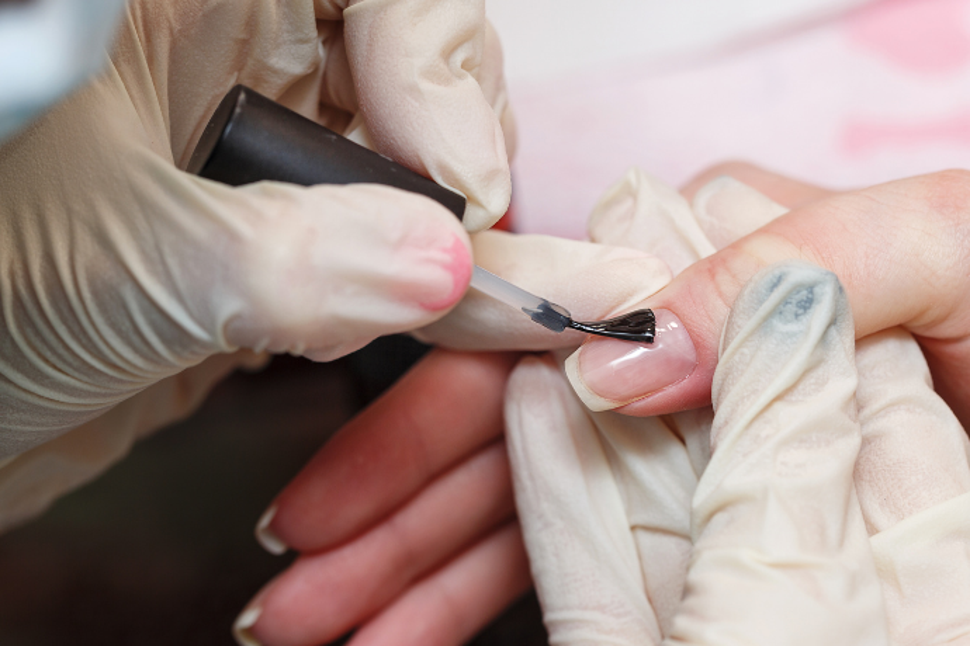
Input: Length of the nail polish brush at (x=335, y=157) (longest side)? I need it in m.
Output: 0.062 m
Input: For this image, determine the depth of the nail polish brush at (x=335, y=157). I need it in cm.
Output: 12.4 cm
